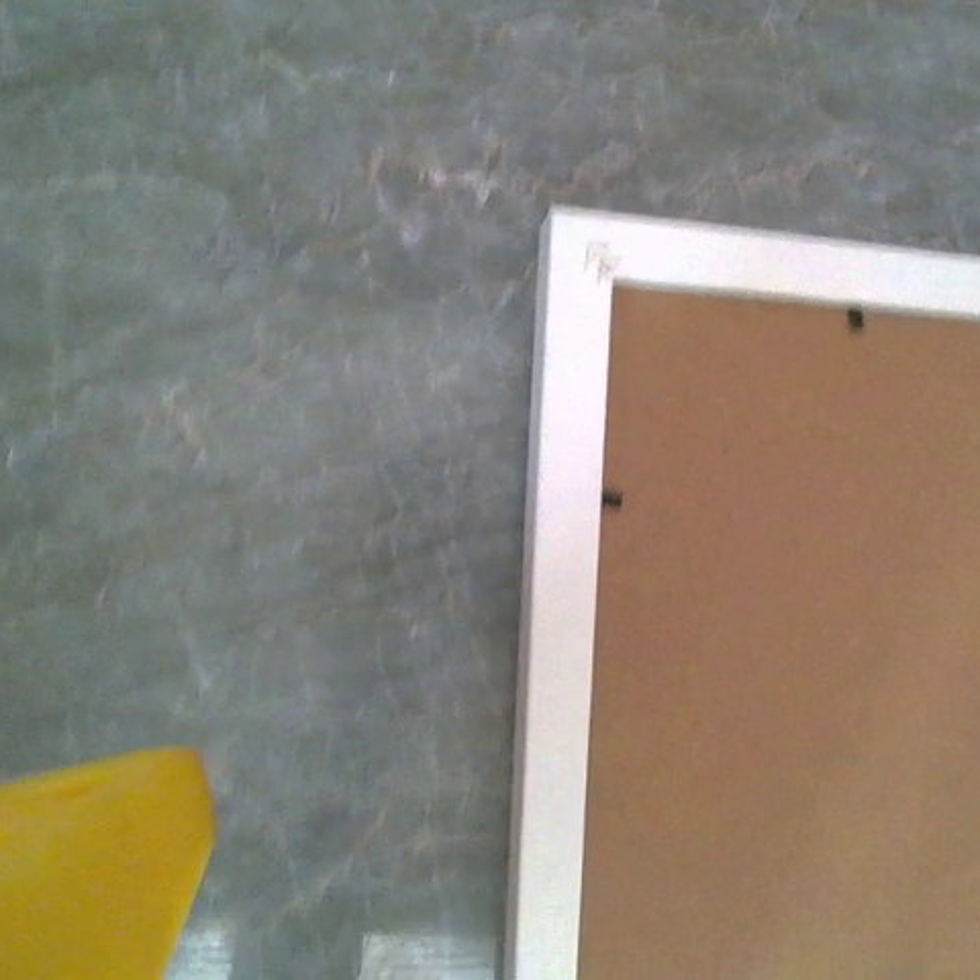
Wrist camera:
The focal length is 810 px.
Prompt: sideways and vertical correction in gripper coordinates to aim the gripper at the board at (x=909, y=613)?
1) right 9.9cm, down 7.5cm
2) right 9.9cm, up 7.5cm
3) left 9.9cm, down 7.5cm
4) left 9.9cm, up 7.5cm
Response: 1) right 9.9cm, down 7.5cm

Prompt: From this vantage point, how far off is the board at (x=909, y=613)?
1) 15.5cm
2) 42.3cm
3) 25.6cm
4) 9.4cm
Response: 3) 25.6cm

